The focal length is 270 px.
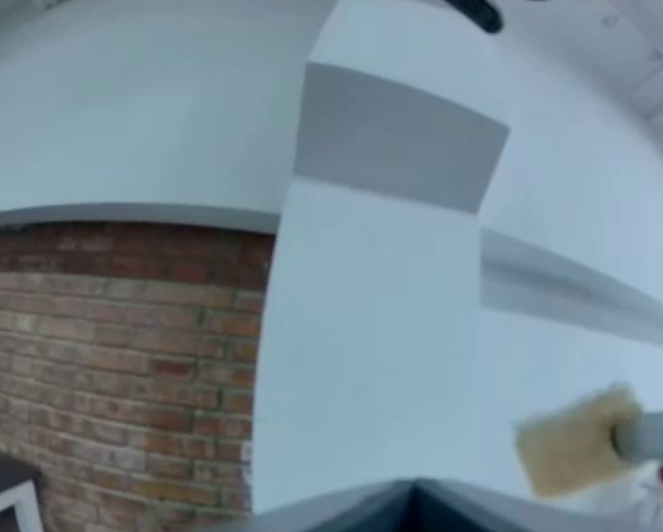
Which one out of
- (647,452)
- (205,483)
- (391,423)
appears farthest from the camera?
(205,483)

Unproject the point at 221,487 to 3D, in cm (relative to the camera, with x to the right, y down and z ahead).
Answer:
(-27.5, 45.7, 48.7)

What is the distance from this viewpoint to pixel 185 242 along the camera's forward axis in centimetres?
66.1

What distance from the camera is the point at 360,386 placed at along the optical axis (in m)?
0.408

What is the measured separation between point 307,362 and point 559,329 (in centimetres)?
75.2

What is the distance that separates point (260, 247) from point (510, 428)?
780 mm

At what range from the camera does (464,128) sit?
0.463 metres

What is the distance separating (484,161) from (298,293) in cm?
42.4

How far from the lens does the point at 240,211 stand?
1.858ft

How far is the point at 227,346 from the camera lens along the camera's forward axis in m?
0.596

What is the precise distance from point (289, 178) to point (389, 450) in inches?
21.36

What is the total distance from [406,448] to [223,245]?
580mm

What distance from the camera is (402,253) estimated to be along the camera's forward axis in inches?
19.38

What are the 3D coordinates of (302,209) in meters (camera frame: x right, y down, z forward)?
(-0.052, -0.100, 0.514)

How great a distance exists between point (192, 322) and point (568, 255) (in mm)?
936

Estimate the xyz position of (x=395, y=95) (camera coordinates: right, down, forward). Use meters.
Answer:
(0.093, -0.295, 0.454)

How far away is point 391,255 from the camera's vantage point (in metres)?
0.489

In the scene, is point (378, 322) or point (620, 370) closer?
point (378, 322)

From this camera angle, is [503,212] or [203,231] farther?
[203,231]

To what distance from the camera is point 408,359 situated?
0.425 metres

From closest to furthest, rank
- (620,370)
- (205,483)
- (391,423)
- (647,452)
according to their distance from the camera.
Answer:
(647,452)
(391,423)
(205,483)
(620,370)

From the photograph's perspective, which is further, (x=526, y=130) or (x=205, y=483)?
(x=526, y=130)

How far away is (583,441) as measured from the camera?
82 millimetres
